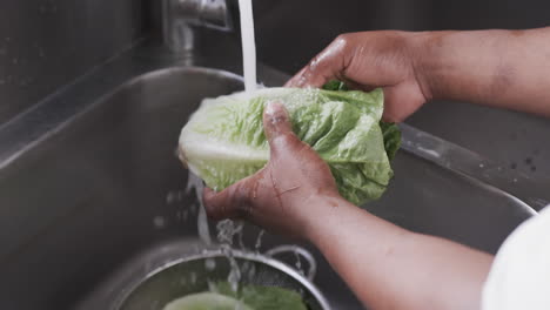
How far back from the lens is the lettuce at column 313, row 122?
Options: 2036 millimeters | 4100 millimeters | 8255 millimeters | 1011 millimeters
1011 millimeters
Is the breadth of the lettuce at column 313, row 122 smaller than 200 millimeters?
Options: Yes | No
Yes
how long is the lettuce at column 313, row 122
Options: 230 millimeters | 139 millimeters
230 millimeters
